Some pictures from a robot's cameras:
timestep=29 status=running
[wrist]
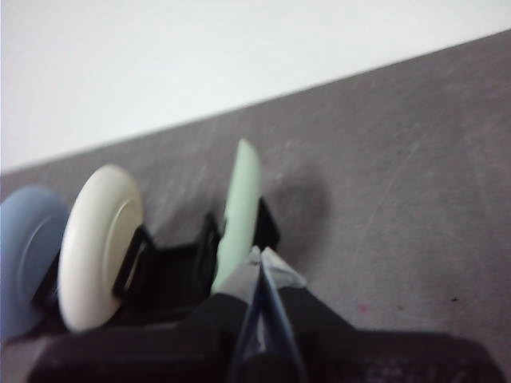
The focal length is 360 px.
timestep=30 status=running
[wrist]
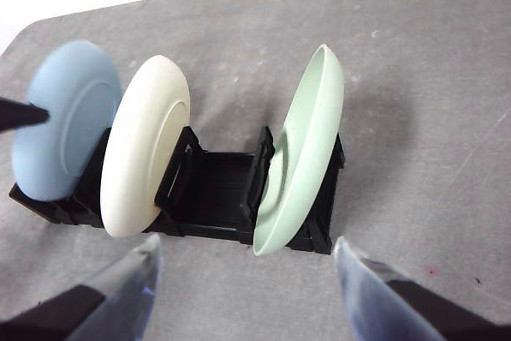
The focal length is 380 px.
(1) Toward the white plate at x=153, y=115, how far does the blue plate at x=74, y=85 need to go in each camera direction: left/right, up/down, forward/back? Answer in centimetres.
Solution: 10.5 cm right, then 4.6 cm down, then 8.0 cm back.
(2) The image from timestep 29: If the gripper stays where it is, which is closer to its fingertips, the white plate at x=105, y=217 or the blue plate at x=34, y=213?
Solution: The white plate.
